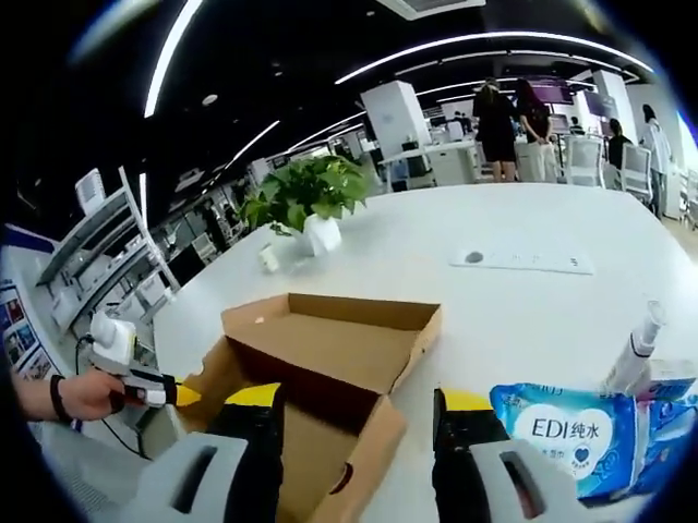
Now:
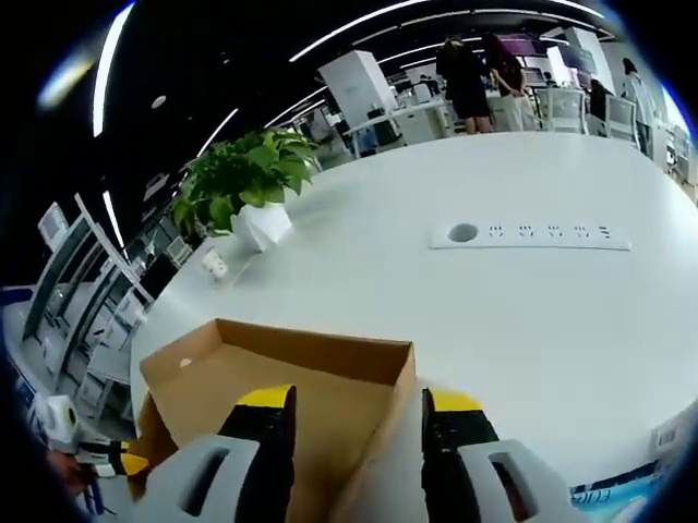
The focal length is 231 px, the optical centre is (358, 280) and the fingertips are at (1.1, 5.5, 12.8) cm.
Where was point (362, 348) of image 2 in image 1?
[401, 308]
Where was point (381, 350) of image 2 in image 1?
[416, 308]
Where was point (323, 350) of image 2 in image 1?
[370, 310]
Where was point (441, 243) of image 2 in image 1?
[458, 262]
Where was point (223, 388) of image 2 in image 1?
[293, 336]
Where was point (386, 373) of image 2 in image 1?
[418, 323]
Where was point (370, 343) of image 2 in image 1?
[408, 304]
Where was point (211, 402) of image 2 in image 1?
[285, 345]
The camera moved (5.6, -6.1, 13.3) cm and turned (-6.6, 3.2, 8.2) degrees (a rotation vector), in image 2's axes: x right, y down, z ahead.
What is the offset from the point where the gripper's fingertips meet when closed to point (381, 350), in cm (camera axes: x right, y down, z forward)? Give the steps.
Match in image 1: (416, 308)
Lens distortion: small
Corrected for the turn = (416, 308) rotated by (6.6, -3.2, -8.2) degrees = (404, 274)
Shift in y = 274 - 350 = -76 px
Pixels from centre = 274 - 280 = -6 px
Depth = (focal length * move down - pixels from centre * move ahead) / shift = (231 * (-6.1) - (-6) * 13.3) / (-76) = (-1409.1 - (-79.8)) / (-76) = -1329.3 / (-76) = 17.5 cm
Right of the camera: about 1.8 cm
Down from the camera: about 5.5 cm
From the fingertips = (right, down, depth) - fingertips = (1.8, 5.5, 17.5) - (1.1, 5.5, 12.8) = (0.7, 0.0, 4.7) cm
Between the fingers? no
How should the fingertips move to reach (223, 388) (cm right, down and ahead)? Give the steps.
Match in image 1: (293, 336)
Lens distortion: too large to triangulate
Depth: about 20.1 cm
Right of the camera: about -14.8 cm
Down from the camera: about 11.8 cm
From the fingertips = (right, down, depth) - fingertips = (-14.8, 11.8, 20.1) - (1.1, 5.5, 12.8) = (-15.9, 6.3, 7.3) cm
Between the fingers? no
